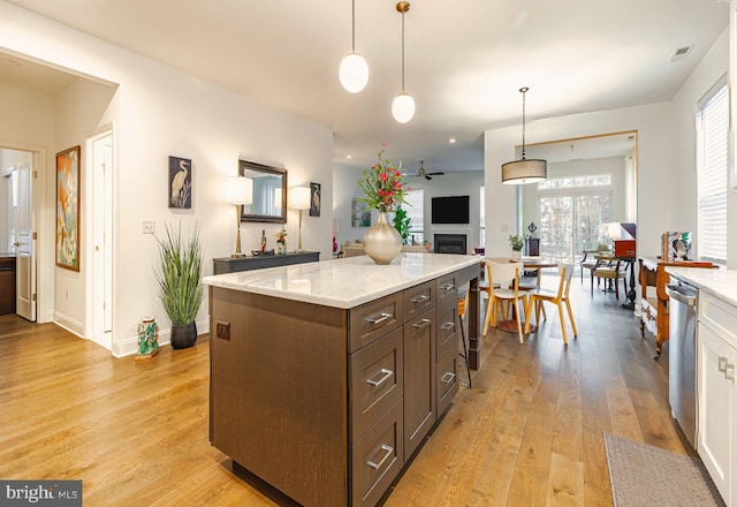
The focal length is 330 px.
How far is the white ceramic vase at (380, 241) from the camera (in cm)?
202.7
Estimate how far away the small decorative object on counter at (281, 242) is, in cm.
435.5
